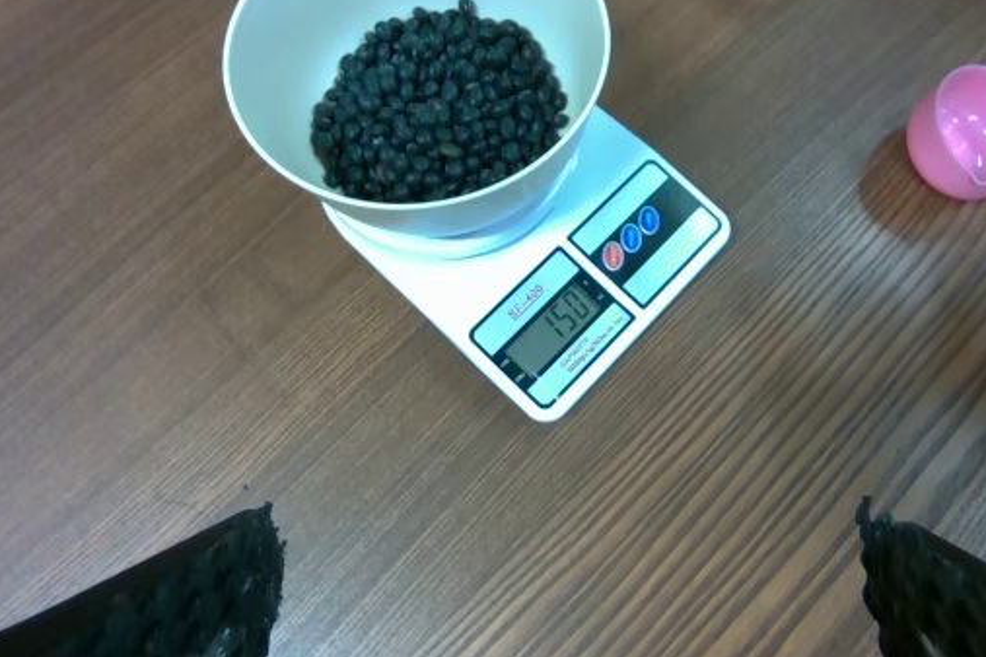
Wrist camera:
From the wrist cam's viewpoint, getting the tool on the bowl @ (x=302, y=20) means going up.
Relative to the camera, the scale @ (x=543, y=288) sits at a depth of 13 inches.
In the plane at right angles to the fingers, the tool must move to align with the scoop @ (x=981, y=146) by 9 inches to the right and 0 inches up.
The TCP must translate sideways to align with the scale @ (x=543, y=288), by 1 inch to the left.
The along-axis distance from the fingertips to the bowl @ (x=302, y=20) works out to 11 inches.
The side of the gripper that the bowl @ (x=302, y=20) is on is the left.
